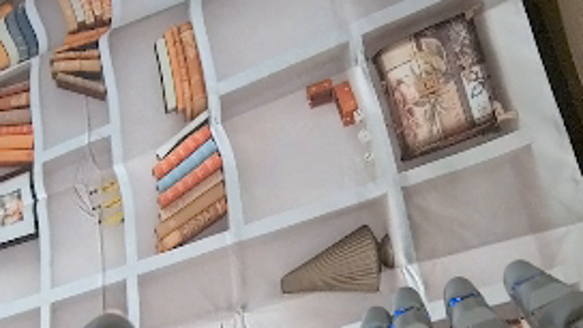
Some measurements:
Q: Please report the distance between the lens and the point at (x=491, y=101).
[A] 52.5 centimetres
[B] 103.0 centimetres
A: [A]
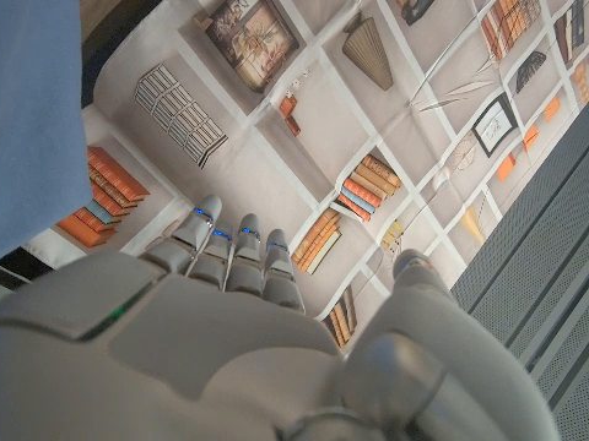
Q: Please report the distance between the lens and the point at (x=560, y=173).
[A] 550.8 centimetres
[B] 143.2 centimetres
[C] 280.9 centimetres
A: [B]
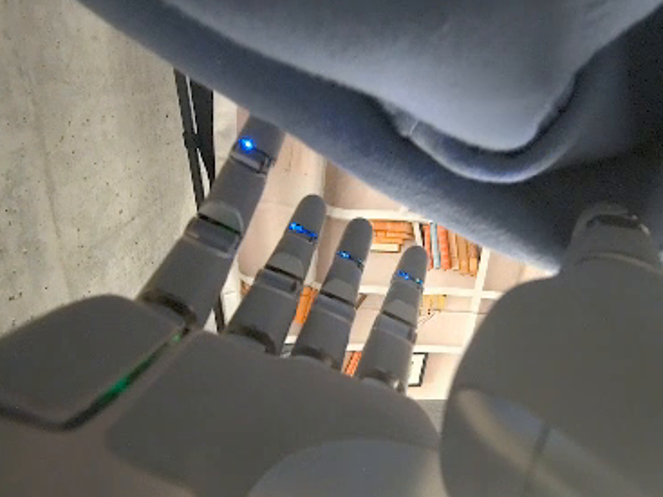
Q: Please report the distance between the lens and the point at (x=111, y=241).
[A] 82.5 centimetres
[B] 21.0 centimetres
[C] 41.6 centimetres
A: [A]
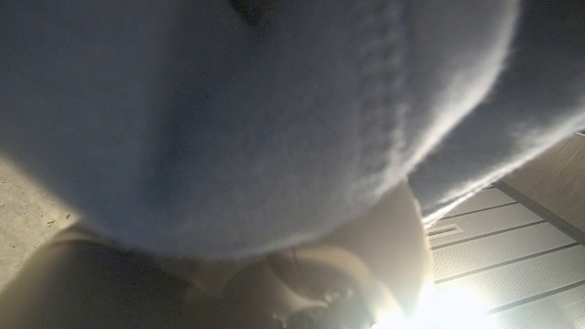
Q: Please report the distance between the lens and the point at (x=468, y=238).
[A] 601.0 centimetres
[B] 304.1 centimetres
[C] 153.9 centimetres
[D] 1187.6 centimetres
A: [C]
